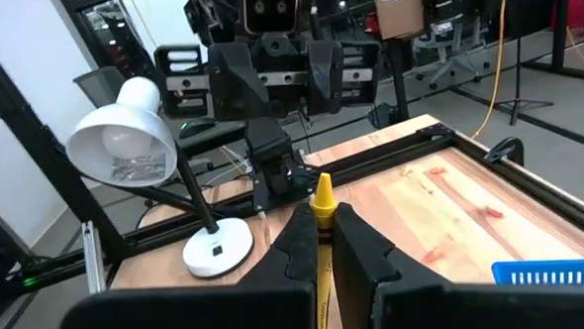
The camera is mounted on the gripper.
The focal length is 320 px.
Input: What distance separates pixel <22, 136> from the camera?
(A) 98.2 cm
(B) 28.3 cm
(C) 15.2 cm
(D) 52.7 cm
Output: D
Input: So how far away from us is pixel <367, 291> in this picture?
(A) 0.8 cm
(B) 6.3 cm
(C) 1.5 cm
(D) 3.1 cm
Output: B
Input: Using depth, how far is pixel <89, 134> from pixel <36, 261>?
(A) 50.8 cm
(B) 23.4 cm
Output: A
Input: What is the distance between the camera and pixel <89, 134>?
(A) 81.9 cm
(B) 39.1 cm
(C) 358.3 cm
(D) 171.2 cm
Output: B
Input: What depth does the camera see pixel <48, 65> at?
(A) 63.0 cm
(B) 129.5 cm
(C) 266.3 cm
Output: C
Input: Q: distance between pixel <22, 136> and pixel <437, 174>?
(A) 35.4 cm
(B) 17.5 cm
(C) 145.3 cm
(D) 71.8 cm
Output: D
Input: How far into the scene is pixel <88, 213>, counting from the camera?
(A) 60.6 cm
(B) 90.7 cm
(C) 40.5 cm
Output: A
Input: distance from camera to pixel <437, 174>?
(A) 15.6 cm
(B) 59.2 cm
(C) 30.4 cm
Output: B
